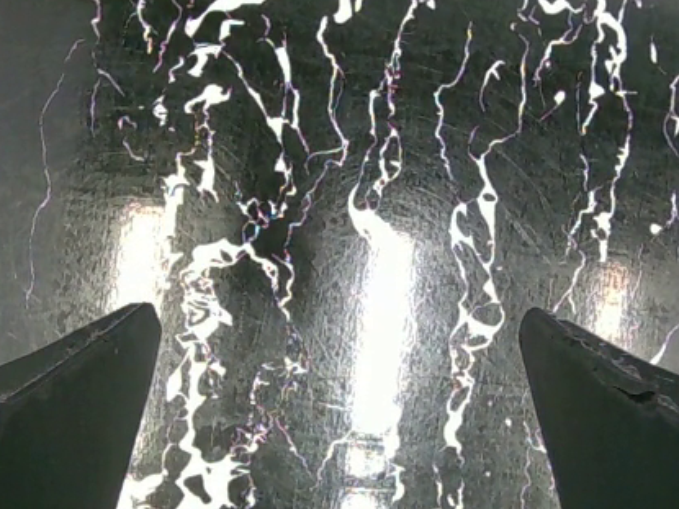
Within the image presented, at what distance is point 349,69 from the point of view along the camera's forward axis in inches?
12.59

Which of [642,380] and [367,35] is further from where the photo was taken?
[367,35]

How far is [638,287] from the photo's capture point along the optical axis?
34.8cm

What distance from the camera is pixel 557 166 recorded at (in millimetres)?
337

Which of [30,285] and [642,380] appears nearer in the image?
[642,380]

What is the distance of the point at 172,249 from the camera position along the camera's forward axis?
31.5 centimetres

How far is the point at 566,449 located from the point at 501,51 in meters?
0.254

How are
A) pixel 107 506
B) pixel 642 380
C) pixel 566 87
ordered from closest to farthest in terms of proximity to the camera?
pixel 642 380 < pixel 107 506 < pixel 566 87

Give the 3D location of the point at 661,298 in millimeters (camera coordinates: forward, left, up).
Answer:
(350, -179, -25)

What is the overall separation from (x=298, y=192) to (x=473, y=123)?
3.85 inches

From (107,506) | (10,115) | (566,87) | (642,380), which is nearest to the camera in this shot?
(642,380)

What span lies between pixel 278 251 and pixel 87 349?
0.210 m

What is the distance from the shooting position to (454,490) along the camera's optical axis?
343 mm

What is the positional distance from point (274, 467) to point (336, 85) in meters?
0.197

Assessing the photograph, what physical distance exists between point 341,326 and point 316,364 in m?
0.023

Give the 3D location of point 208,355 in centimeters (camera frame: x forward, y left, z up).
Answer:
(32.1, 6.5, -5.1)

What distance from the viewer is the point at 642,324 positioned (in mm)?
349

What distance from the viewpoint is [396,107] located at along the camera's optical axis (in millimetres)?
324

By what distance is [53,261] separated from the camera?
309 mm

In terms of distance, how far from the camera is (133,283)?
314 millimetres

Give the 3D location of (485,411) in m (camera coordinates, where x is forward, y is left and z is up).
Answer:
(0.342, -0.078, -0.084)

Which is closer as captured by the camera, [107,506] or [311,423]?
[107,506]

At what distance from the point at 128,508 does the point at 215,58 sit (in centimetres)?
22.8
